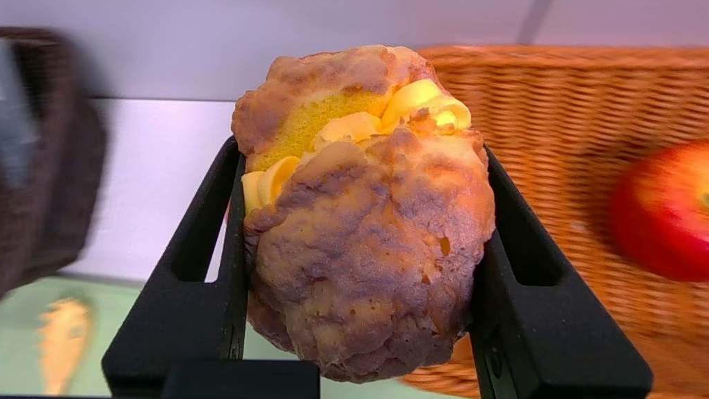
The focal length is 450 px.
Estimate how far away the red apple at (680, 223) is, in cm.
26.7
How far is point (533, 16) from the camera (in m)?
0.264
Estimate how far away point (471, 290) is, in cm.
9.8
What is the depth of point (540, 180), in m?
0.331
